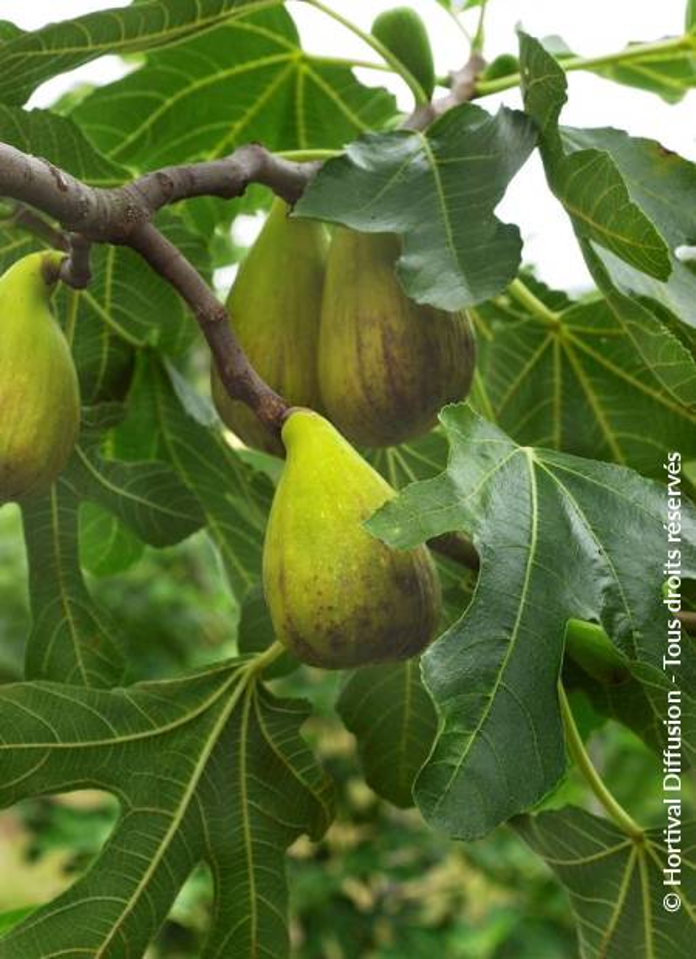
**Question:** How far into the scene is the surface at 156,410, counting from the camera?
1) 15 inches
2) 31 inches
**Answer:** 2

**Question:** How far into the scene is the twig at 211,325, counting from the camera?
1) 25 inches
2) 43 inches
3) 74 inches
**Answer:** 1

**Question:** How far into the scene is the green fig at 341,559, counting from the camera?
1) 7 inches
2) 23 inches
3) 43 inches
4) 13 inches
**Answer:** 2

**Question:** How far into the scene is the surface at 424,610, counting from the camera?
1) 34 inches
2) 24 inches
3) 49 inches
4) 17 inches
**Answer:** 2

